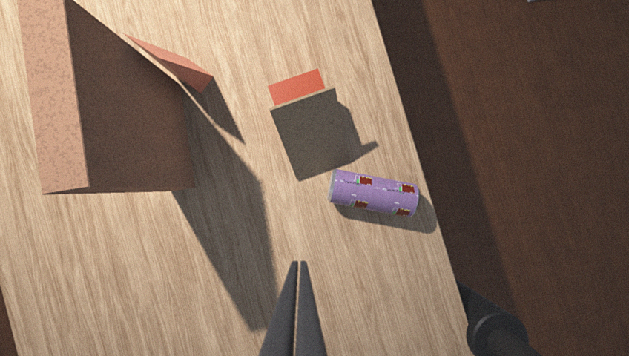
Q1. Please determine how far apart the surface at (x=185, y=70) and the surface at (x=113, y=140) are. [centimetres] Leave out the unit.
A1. 16.4

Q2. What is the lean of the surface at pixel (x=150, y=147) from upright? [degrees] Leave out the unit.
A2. 0

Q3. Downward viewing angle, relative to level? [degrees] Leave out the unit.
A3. 88

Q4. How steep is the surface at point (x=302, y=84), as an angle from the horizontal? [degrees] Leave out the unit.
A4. 0

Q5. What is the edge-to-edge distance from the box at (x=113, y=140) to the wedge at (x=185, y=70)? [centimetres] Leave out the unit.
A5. 0.7

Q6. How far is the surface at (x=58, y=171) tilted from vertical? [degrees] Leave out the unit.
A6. 90

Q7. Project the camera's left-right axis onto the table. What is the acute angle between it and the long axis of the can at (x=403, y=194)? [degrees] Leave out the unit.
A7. 11

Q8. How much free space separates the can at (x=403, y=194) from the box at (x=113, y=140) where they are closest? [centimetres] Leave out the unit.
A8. 21.5

